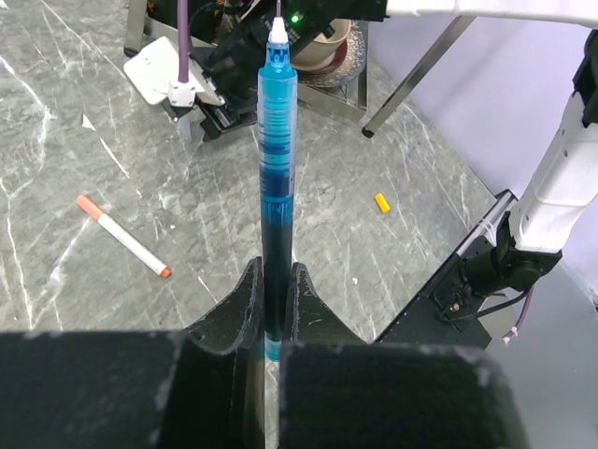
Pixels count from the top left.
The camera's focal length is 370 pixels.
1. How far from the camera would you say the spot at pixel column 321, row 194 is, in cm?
roughly 54.0 centimeters
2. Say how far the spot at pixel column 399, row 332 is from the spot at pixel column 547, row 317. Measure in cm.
roughly 33.7 centimeters
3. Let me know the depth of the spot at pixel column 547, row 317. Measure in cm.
roughly 63.5 centimeters
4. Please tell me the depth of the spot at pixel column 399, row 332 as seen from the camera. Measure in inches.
roughly 19.1 inches
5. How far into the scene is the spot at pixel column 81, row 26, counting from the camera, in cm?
roughly 48.8 centimeters
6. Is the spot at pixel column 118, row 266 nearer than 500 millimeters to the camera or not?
yep
